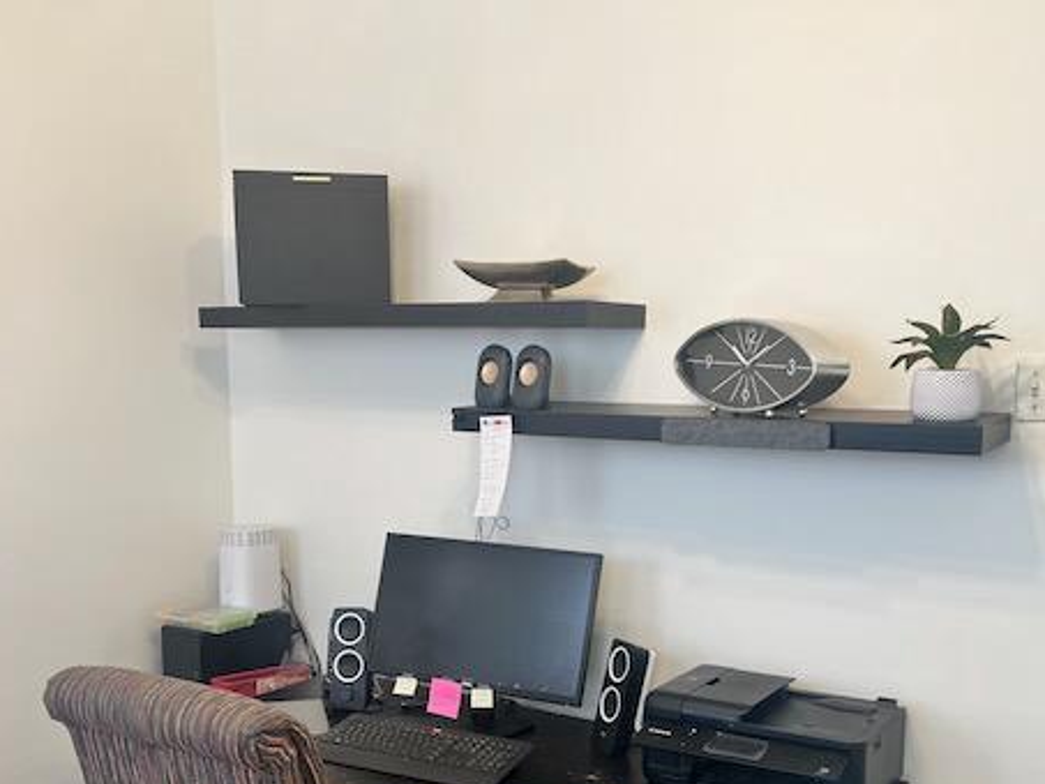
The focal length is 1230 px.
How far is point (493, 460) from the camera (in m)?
2.492
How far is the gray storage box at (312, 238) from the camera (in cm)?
267.8
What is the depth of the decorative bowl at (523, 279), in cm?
242.5
